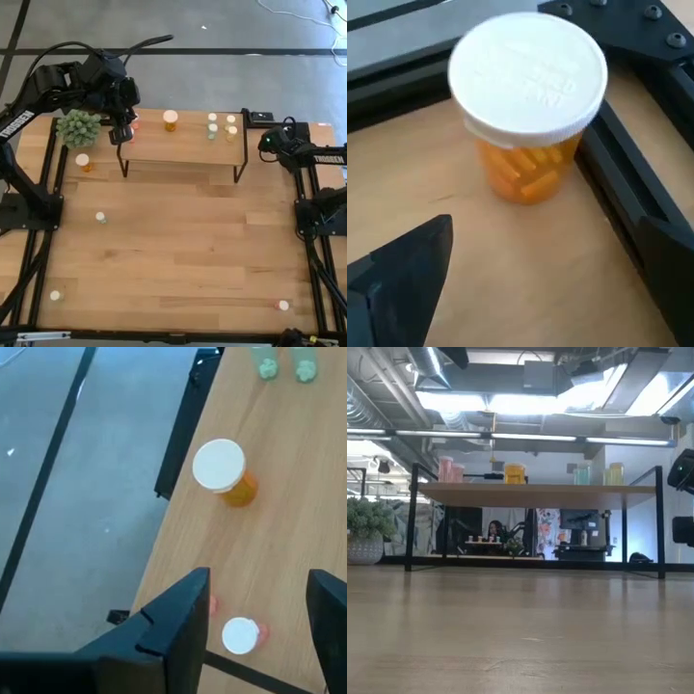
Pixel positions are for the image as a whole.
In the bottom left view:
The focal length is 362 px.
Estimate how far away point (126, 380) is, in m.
1.638
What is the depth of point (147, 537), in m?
1.385
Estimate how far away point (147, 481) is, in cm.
145.7
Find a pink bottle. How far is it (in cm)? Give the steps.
Pixel: (241, 635)
Endpoints: (226, 650), (255, 621)
Apparent span = √((255 - 226)² + (650 - 621)²) = 41 px
Physical span ≈ 3.0 cm
Distance = focal length × physical span / apparent span = 362 × 3.0 / 41 = 26.5 cm
